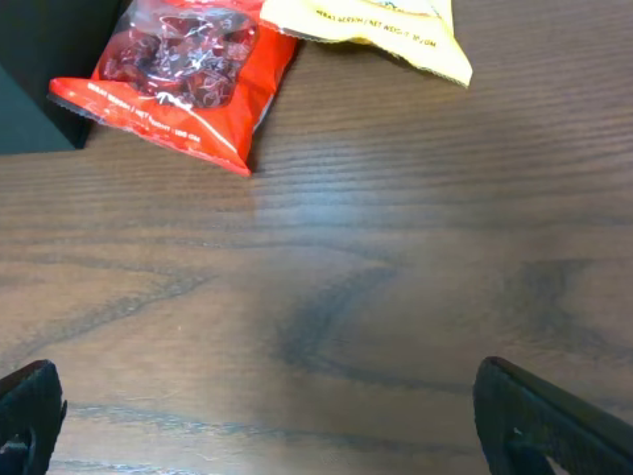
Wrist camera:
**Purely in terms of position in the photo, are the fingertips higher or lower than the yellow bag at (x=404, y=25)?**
lower

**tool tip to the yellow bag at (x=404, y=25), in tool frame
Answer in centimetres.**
right 6.9 centimetres; up 7.8 centimetres; forward 16.2 centimetres

